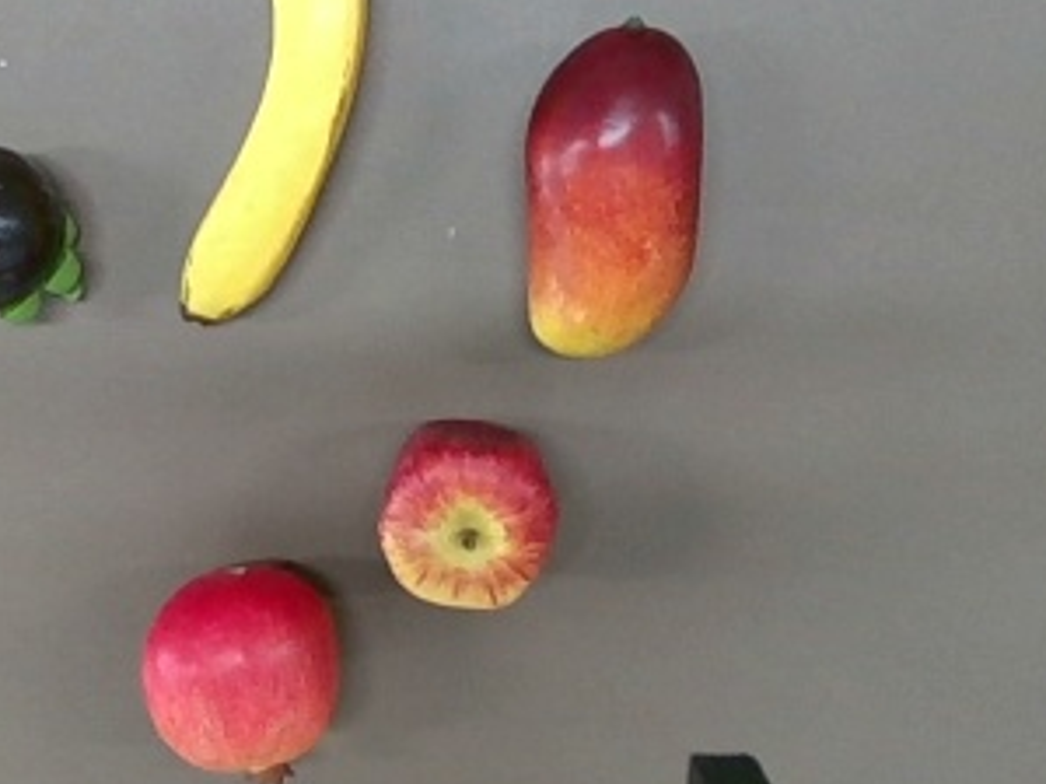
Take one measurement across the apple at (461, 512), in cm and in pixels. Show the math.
Real span ≈ 6.2 cm
Edge pixels: (386, 493), (552, 535)
Span in pixels = √((552 − 386)² + (535 − 493)²) = 171 px
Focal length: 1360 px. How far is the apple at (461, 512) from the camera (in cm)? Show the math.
Distance = focal length × real span ÷ span in pixels = 1360 × 6.2 ÷ 171 = 49.3 cm
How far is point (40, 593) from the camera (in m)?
0.572
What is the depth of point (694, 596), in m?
0.548
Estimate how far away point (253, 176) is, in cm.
49.6
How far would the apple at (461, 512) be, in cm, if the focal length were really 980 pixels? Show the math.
Distance = focal length × real span ÷ span in pixels = 980 × 6.2 ÷ 171 = 35.5 cm
